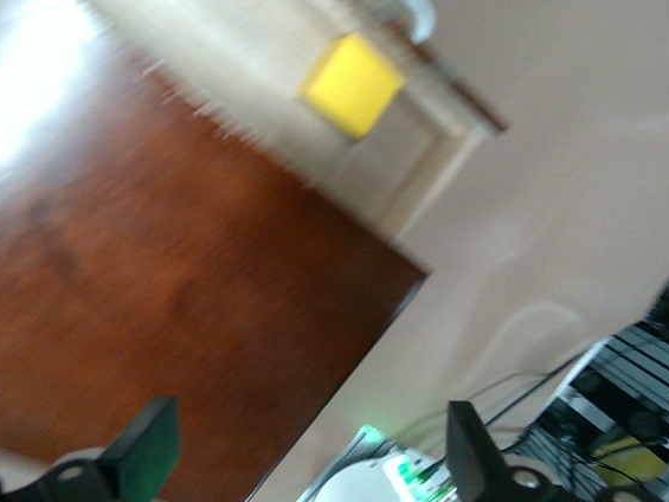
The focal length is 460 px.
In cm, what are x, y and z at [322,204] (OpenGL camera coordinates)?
(-0.8, 3.0, -29.9)

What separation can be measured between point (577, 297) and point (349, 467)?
1.343ft

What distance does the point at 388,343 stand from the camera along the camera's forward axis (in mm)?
598

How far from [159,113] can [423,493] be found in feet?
1.816

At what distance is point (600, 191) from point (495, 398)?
331mm

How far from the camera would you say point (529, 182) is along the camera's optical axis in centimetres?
58.3

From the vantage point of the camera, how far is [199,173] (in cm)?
26.8

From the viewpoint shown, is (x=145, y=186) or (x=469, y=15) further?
(x=469, y=15)

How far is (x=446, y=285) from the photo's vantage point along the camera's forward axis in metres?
0.596

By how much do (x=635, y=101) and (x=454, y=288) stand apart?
330 millimetres

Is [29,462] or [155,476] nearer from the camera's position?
[155,476]

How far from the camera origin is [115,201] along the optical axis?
25.8 cm

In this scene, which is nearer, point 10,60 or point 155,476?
point 155,476

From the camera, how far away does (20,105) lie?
0.757 ft

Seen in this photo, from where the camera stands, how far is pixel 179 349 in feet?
0.982

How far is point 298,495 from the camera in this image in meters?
0.640

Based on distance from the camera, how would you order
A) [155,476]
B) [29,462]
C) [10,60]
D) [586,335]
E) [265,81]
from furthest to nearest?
1. [586,335]
2. [265,81]
3. [29,462]
4. [10,60]
5. [155,476]

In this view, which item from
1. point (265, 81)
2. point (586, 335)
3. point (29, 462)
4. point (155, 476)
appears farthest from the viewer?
point (586, 335)

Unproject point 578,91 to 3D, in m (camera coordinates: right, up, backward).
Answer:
(0.296, 0.193, -0.561)

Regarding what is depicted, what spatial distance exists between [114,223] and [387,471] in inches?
20.07

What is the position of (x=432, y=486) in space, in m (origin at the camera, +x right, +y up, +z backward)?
(0.130, -0.311, -0.598)

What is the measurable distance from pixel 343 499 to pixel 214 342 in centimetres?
44.8

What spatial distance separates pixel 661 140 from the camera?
621 mm
